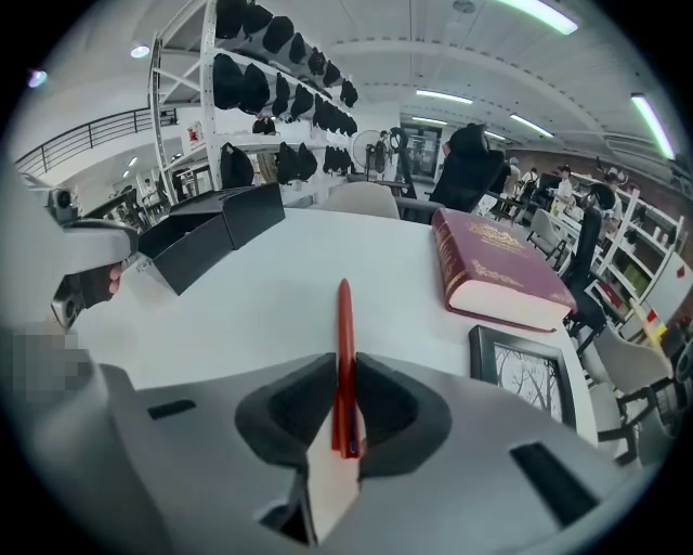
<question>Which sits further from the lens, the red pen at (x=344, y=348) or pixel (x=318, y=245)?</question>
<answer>pixel (x=318, y=245)</answer>
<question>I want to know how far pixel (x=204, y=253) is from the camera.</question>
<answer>0.182 m</answer>
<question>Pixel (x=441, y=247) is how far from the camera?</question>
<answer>0.195 m</answer>
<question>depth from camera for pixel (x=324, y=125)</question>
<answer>1.101 m</answer>
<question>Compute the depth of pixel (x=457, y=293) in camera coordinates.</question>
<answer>0.127 m</answer>
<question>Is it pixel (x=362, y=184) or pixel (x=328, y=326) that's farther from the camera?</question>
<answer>pixel (x=362, y=184)</answer>
